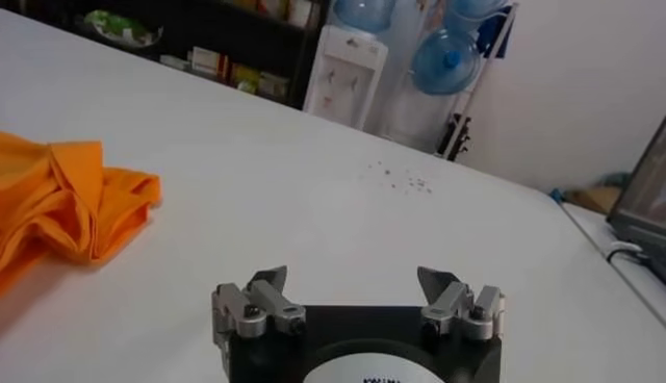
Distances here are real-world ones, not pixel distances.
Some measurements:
measured distance pixel 621,275 to pixel 76,278 = 0.614 m
true distance pixel 169,142 to pixel 428,194 = 0.362 m
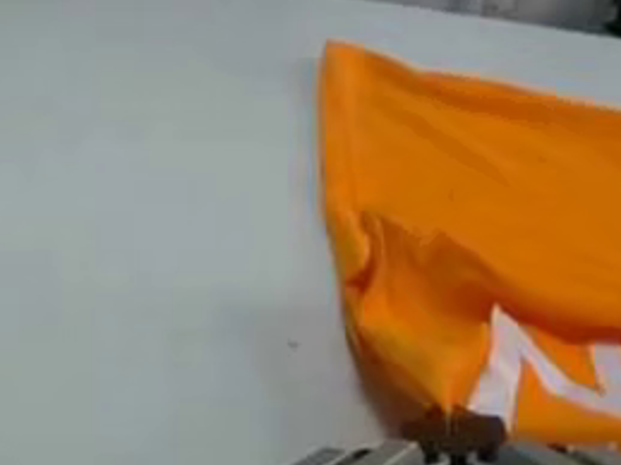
measured distance pixel 547,300 to pixel 171,264 = 0.146 m
true distance pixel 272,276 to pixel 406,226 = 0.060 m
